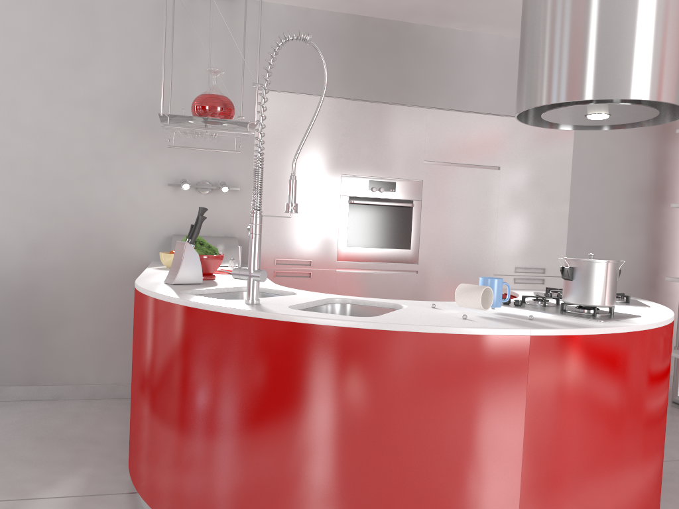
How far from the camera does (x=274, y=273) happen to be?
3.94 m

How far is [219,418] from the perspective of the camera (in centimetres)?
188

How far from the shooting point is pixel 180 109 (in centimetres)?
374

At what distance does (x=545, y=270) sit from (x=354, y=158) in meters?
1.70

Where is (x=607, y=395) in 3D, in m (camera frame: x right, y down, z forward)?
(0.84, 0.45, 1.85)

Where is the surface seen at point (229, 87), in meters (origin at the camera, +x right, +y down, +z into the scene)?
(-0.71, -1.08, 3.81)

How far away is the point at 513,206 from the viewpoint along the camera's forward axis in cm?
436

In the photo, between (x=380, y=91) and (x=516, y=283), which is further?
(x=516, y=283)

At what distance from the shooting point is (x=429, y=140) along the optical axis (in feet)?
13.7

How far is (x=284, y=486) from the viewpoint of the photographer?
70.1 inches

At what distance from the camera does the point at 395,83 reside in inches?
161

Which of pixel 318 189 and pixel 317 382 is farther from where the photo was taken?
pixel 318 189

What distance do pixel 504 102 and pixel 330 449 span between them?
330 centimetres

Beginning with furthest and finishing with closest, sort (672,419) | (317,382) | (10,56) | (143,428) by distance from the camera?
(672,419) → (10,56) → (143,428) → (317,382)

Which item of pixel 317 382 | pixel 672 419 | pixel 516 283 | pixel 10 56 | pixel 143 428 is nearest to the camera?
pixel 317 382

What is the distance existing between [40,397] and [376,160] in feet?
8.64

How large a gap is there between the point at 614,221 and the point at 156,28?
3596 millimetres

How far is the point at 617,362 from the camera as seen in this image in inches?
73.5

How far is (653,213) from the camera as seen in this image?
466cm

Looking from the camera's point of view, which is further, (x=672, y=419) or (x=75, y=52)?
(x=672, y=419)

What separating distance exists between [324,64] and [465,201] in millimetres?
2481

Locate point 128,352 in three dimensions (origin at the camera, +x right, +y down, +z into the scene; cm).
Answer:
(-134, 63, 375)

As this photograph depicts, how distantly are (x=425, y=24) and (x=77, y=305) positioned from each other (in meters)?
2.98
